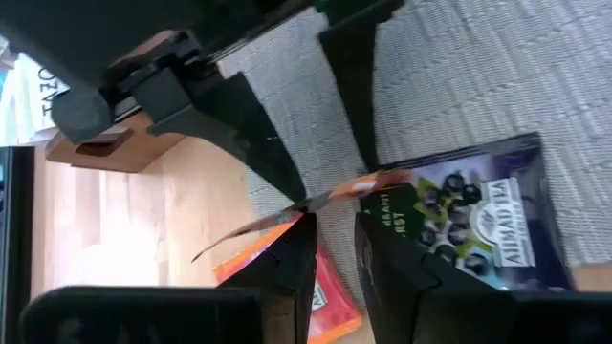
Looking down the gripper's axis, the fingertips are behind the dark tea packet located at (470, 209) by 0.02 meters.
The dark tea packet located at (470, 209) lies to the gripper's right.
